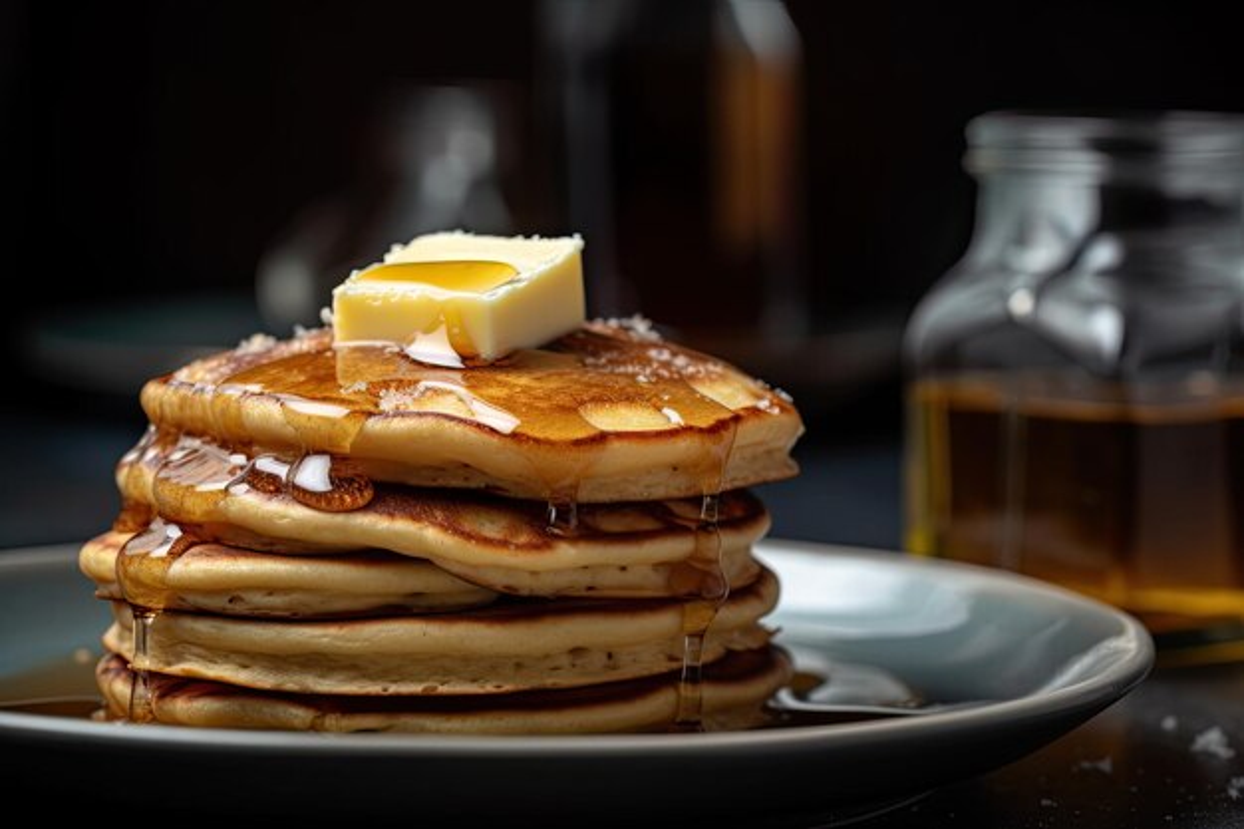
Operator: What's your best estimate of how long the pancake @ <489, 712> is (inches)? Tell me briefly.
Robot: About 4.4 inches.
Operator: The pat of butter @ <464, 297> is bigger or the top pancake @ <499, 416> is bigger? Tell me briefly.
Robot: Probably the top pancake.
Operator: Length of the stack of pancakes @ <444, 539> (inches)? Tell me briefly.
Robot: Roughly 4.4 inches at its longest.
